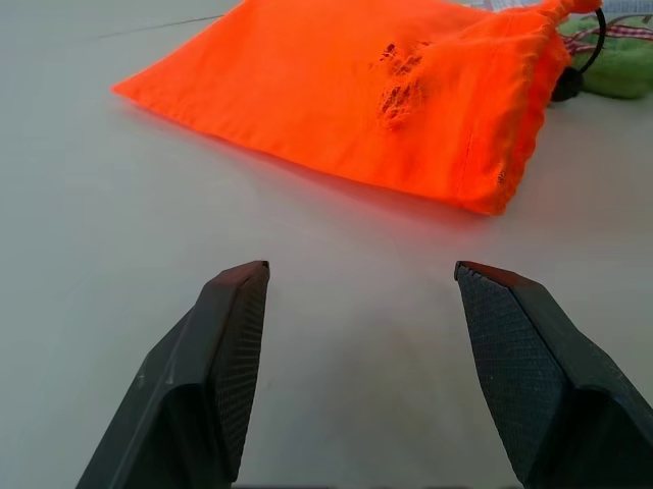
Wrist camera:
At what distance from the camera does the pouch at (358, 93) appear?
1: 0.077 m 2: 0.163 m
2: 0.163 m
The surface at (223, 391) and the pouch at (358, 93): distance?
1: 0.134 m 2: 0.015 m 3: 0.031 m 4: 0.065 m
1: 0.134 m
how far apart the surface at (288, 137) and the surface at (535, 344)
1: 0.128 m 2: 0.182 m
1: 0.128 m
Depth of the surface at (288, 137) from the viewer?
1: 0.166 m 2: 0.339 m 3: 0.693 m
1: 0.166 m
